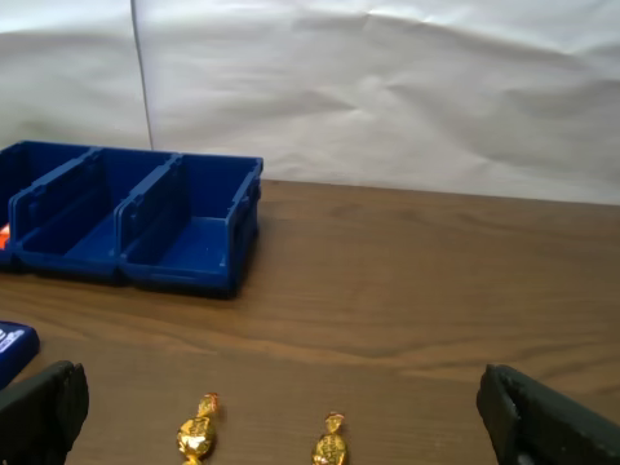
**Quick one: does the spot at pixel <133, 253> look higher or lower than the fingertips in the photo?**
higher

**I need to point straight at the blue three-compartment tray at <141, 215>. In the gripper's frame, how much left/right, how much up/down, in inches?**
left: 5.5 inches and down: 3.7 inches

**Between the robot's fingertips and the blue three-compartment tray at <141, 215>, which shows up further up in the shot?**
the blue three-compartment tray at <141, 215>

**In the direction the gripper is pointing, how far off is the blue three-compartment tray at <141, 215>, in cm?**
about 27.6 centimetres

